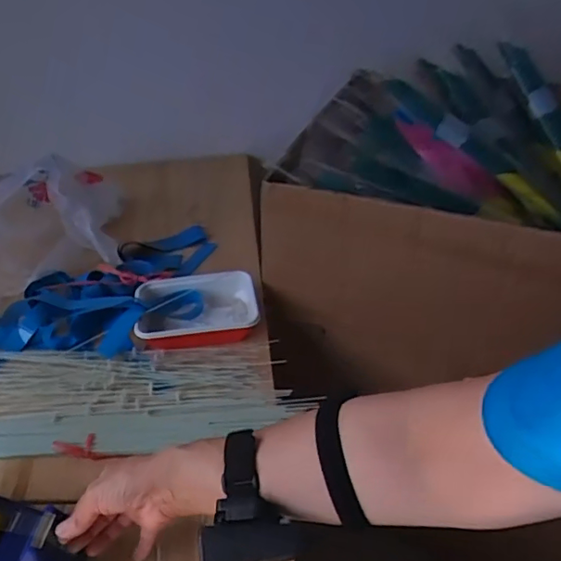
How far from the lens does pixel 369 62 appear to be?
83.9 centimetres

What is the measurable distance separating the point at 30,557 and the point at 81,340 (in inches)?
13.38

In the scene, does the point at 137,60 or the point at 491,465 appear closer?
the point at 491,465

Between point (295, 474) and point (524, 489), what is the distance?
141 millimetres

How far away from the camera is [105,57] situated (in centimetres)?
78.3

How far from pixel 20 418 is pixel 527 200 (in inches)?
27.71

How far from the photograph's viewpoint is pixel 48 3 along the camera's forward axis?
0.712 meters

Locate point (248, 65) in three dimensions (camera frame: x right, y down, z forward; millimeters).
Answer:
(-47, -284, 746)

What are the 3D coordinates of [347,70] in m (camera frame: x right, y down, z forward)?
(0.089, -0.299, 0.833)

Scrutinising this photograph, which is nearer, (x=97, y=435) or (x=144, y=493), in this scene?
(x=144, y=493)

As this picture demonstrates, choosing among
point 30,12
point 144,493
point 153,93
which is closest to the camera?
point 144,493

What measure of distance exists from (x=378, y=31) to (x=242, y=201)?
356 millimetres

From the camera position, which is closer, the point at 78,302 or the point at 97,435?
the point at 97,435

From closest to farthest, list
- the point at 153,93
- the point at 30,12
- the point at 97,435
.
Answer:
the point at 97,435, the point at 30,12, the point at 153,93

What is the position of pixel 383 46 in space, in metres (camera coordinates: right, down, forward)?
(0.132, -0.314, 0.794)

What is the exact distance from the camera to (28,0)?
728mm

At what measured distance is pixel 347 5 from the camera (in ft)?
2.096

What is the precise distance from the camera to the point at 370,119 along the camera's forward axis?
790 millimetres

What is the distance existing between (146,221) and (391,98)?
1.534 ft

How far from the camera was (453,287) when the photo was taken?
72.1 centimetres

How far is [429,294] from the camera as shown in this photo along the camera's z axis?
741mm

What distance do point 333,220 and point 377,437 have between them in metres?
0.368

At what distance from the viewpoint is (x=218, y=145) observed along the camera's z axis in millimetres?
1000
